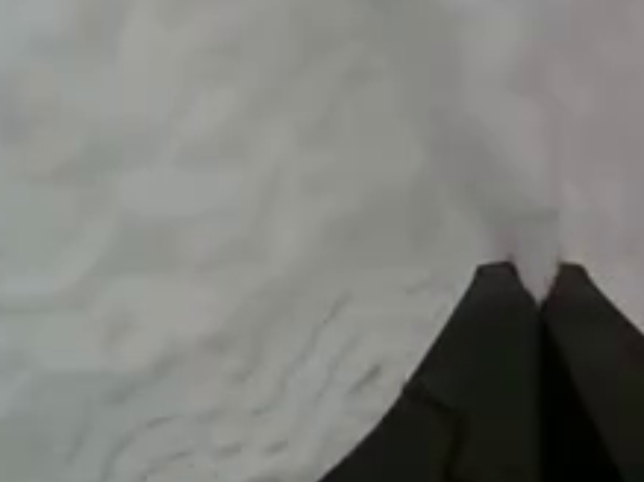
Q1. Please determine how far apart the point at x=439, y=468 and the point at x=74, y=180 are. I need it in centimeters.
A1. 16.1 centimeters

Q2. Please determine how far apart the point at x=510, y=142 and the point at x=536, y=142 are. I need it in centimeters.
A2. 0.7 centimeters

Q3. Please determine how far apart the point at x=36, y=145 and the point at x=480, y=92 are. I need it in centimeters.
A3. 9.8 centimeters

